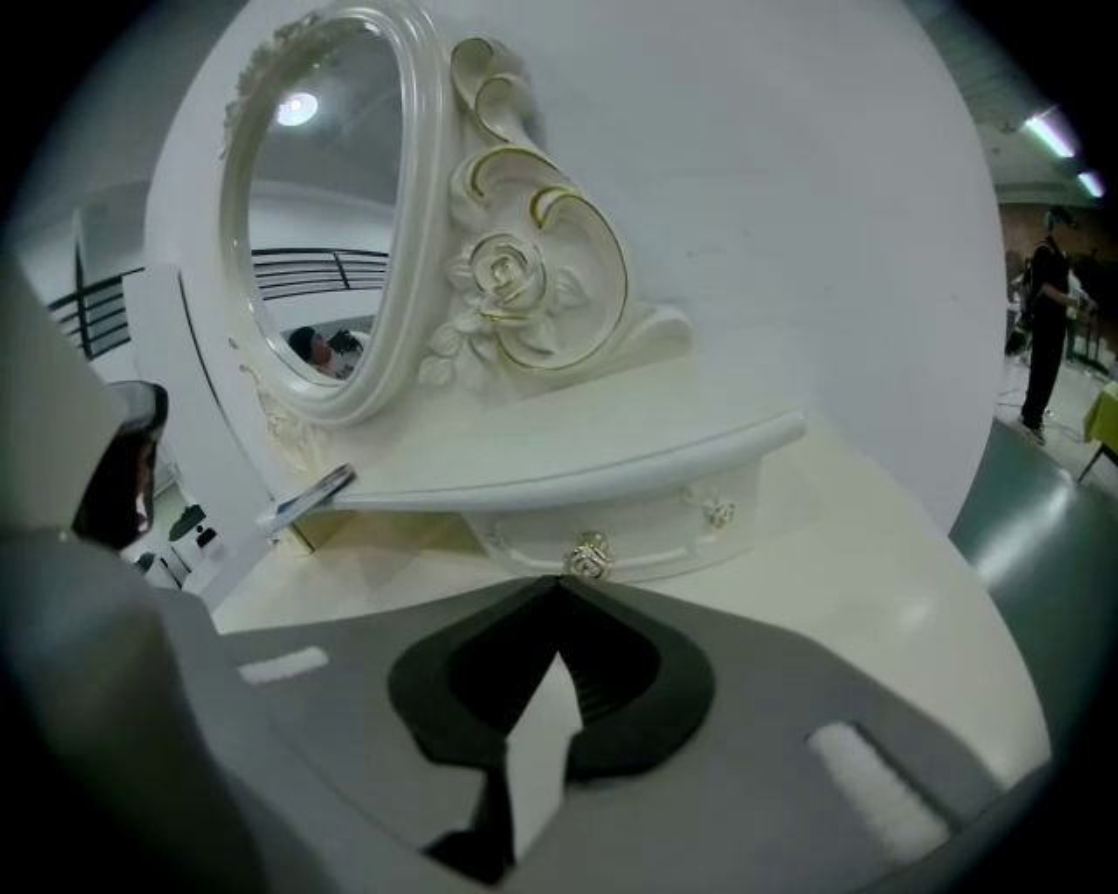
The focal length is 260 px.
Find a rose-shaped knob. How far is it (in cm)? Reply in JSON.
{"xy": [591, 559], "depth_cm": 13.1}
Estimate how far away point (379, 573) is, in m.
0.225
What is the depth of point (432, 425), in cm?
27.1
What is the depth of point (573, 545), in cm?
13.6
